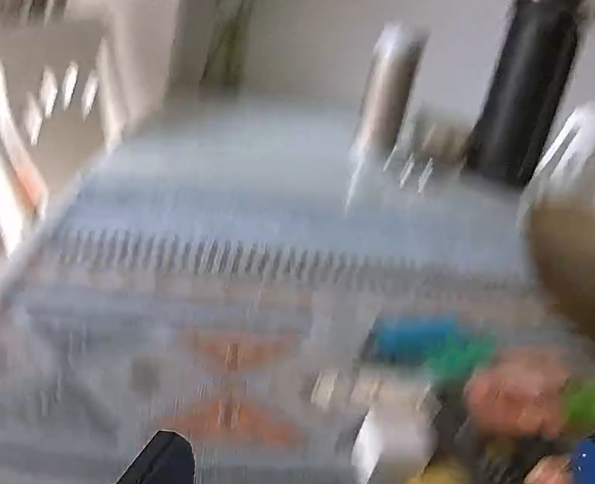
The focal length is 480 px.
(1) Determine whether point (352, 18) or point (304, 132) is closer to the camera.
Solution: Point (304, 132).
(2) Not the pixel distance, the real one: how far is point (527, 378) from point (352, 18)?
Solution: 90.7 cm.
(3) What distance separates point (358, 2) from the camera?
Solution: 94.9 cm.
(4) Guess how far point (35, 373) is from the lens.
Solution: 23.6 cm.
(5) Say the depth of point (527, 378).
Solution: 26.9 cm.
